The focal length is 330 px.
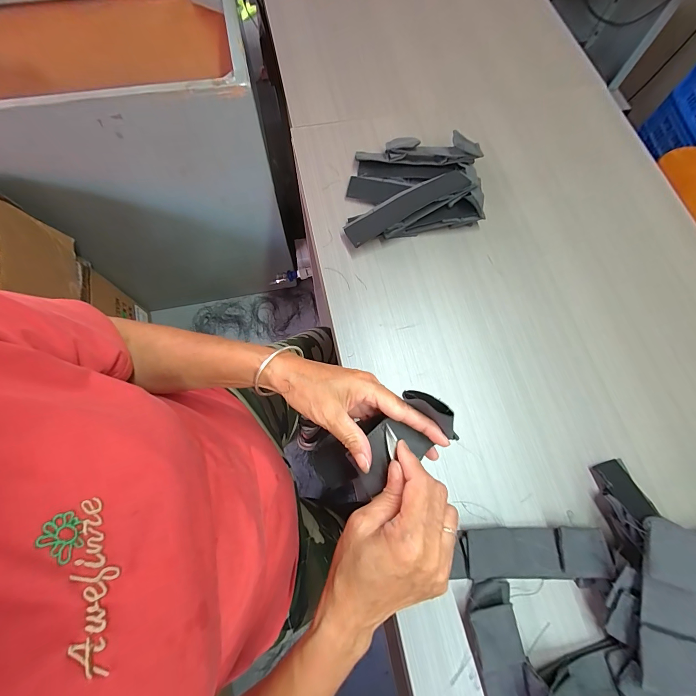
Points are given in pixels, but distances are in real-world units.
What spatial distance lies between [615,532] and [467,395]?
211mm

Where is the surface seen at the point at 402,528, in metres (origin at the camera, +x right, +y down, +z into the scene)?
(0.037, 0.123, 0.222)

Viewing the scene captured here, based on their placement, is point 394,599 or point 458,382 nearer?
point 394,599

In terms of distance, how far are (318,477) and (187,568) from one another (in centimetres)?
89.8

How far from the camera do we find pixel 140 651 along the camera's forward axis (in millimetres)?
184

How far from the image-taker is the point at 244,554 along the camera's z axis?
0.29 meters

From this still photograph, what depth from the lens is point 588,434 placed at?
0.40 m

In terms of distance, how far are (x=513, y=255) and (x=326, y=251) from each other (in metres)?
0.28

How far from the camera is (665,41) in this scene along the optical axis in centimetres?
131.5

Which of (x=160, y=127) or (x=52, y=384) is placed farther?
(x=160, y=127)

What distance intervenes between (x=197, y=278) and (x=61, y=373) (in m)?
1.02

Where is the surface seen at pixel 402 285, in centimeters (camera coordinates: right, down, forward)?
(7.8, -8.9, 46.4)

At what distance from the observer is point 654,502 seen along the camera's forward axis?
0.38 m

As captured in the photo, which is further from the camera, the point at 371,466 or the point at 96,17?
the point at 96,17

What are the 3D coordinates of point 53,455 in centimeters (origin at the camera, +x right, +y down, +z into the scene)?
(-16.7, 6.1, 18.4)

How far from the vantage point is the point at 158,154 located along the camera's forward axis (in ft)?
2.28

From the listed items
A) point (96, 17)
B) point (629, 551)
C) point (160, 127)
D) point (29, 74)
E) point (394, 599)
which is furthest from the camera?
point (29, 74)

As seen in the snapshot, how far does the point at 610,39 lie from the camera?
1422 millimetres

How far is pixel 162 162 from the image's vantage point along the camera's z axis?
0.71 m

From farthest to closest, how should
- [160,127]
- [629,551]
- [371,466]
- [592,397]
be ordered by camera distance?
[160,127] → [592,397] → [629,551] → [371,466]

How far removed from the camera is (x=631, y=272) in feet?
1.75

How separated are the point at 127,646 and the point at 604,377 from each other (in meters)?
0.55

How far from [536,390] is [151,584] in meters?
0.43
